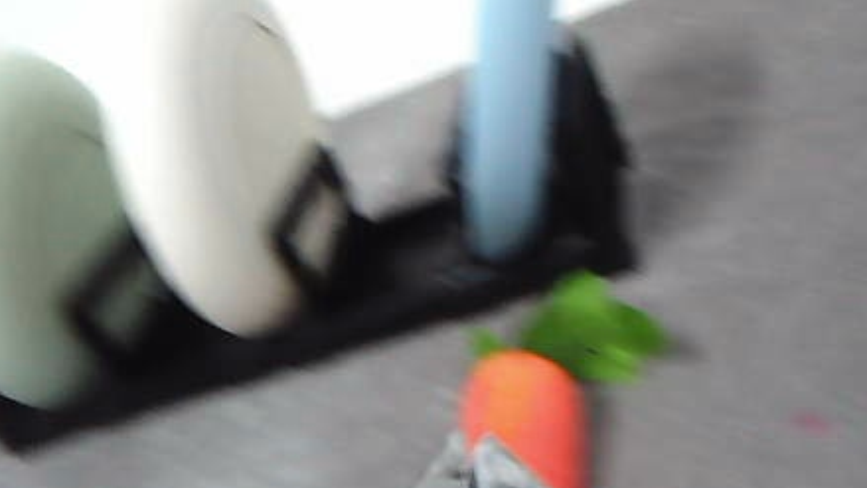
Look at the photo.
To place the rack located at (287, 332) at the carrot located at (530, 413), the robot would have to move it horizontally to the right in the image.
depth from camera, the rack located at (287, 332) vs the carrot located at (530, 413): farther
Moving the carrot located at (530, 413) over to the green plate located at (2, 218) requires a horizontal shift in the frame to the left.
